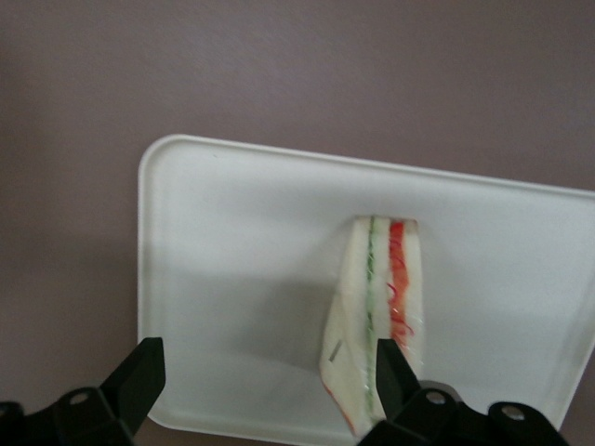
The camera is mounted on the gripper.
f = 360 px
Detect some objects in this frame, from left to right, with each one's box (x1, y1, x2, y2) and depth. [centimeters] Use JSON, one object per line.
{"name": "white plastic tray", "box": [139, 136, 595, 445], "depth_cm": 29.2}
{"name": "wrapped sandwich", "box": [320, 216, 423, 438], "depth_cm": 24.7}

